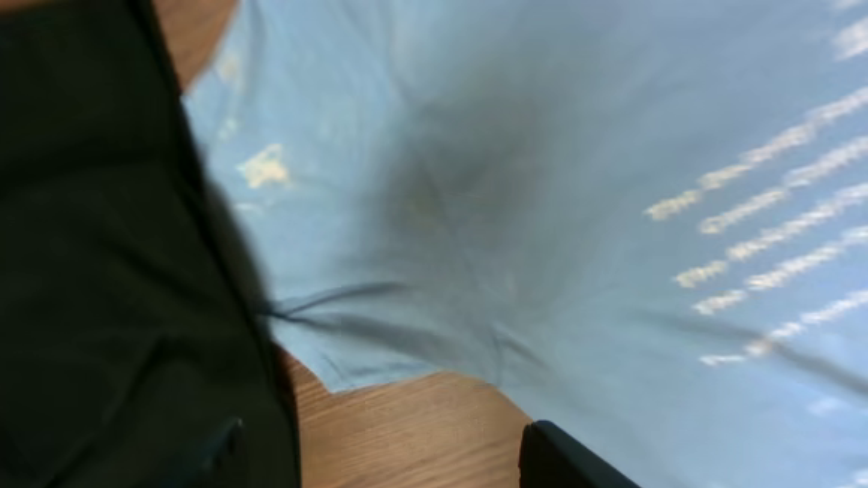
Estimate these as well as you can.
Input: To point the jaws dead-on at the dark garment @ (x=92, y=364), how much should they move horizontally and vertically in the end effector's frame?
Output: 17.5 centimeters to the left, 10.0 centimeters down.
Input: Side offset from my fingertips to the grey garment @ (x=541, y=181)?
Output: 7.5 centimeters to the right.
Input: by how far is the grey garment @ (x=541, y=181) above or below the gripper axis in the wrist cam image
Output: 1.1 centimeters up.
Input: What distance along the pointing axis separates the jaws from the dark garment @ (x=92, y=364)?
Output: About 16.3 centimeters.
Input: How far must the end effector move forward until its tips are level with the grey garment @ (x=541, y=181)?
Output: About 16.0 centimeters.
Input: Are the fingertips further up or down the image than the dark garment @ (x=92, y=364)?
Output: Down.
